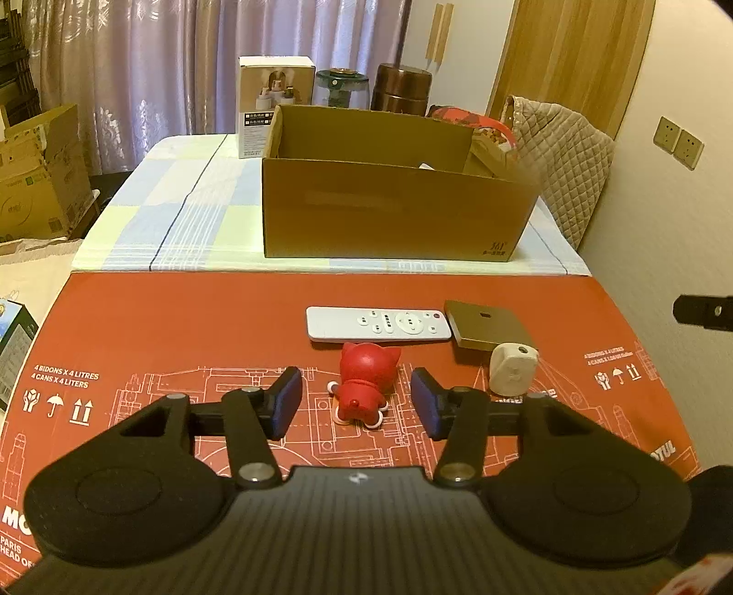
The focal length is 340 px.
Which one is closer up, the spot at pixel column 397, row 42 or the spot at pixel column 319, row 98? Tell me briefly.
The nearer one is the spot at pixel column 319, row 98.

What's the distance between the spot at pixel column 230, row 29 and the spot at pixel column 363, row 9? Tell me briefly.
They're about 55.2 cm apart.

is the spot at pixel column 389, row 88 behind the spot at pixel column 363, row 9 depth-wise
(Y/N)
N

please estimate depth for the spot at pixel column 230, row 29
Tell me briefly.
About 101.5 cm.

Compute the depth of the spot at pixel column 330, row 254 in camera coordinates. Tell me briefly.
Roughly 40.2 cm from the viewpoint.

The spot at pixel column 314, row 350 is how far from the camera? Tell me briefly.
Approximately 31.2 cm.

